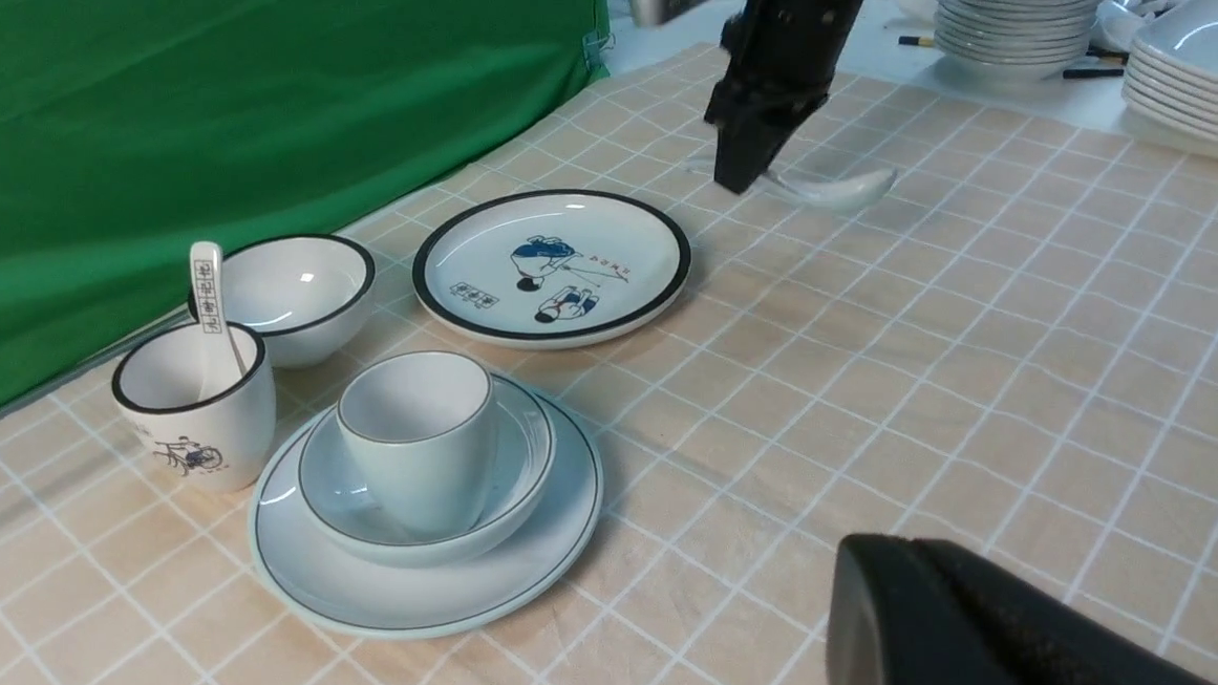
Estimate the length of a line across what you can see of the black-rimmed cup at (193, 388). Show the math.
True size ≈ 8.7 cm
Edges: (193, 323), (193, 485)
Size in the image = 485 − 323 = 162 px
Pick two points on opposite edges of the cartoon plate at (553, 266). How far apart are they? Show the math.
True size ≈ 18.7 cm
Edges: (413, 269), (689, 269)
Size in the image = 689 − 413 = 276 px
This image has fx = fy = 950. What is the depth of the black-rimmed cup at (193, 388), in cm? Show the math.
Depth = focal length × true size ÷ size in the image = 950 × 8.7 ÷ 162 = 51.0 cm
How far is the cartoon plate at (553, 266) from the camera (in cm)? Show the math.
Depth = focal length × true size ÷ size in the image = 950 × 18.7 ÷ 276 = 64.4 cm
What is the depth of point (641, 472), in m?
0.51
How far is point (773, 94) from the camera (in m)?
0.55
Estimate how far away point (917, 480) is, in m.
0.49
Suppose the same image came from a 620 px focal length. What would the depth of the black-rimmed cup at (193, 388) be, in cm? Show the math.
Depth = focal length × true size ÷ size in the image = 620 × 8.7 ÷ 162 = 33.3 cm
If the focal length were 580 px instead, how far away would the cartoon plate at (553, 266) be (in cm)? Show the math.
Depth = focal length × true size ÷ size in the image = 580 × 18.7 ÷ 276 = 39.3 cm
